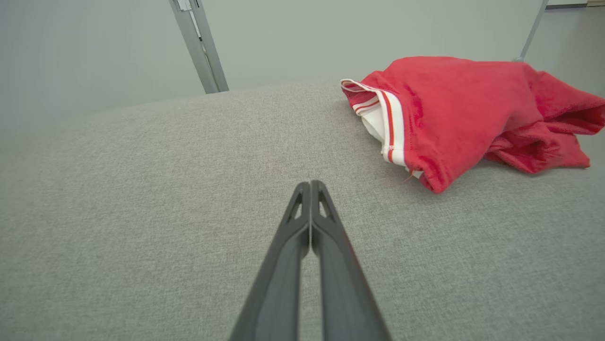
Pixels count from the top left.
Input: If I'm looking through this camera, how far away is the point at <49, 152>, in centimeters?
Output: approximately 30.4 centimetres
Input: Give me the direct distance from the point at <171, 144> to the point at <251, 189>. [centimeters]
Output: approximately 13.6 centimetres
Input: Give the range difference of the point at <171, 144> relative to the point at <506, 108>. [centimeters]
Output: approximately 10.2 centimetres
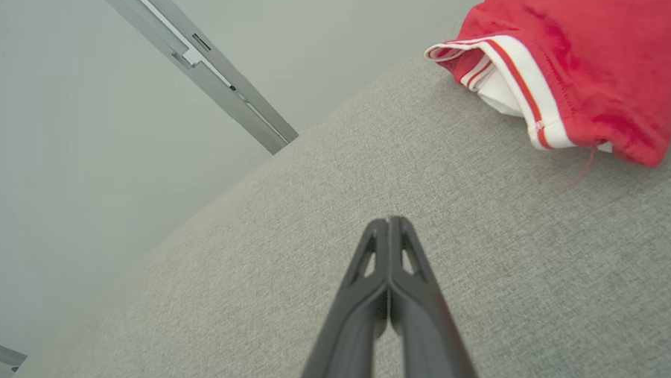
Input: If I'm looking through this camera, how far away is the point at <579, 86>, in centimeters?
Output: approximately 15.6 centimetres
Input: Give me the direct distance from the point at <347, 133> to the point at <53, 48>. [centimeters]
Output: approximately 60.4 centimetres
Input: Give the range difference of the point at <53, 48> relative to the point at <561, 112>. [centimeters]
Output: approximately 49.9 centimetres
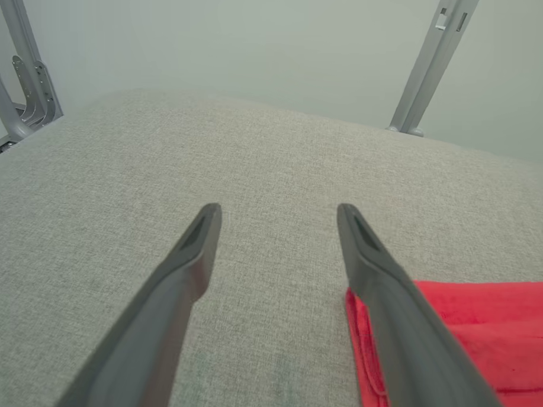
Input: If I'm looking through this camera, how far away is the point at <82, 255>, in centimeters?
Output: approximately 20.6 centimetres
Input: Give me the direct distance from the point at <82, 161> to the point at <526, 386>. [centimeters]
Output: approximately 38.6 centimetres
Input: Give the range difference of the point at <385, 25> relative to the point at <82, 161>. [centimeters]
Output: approximately 29.6 centimetres
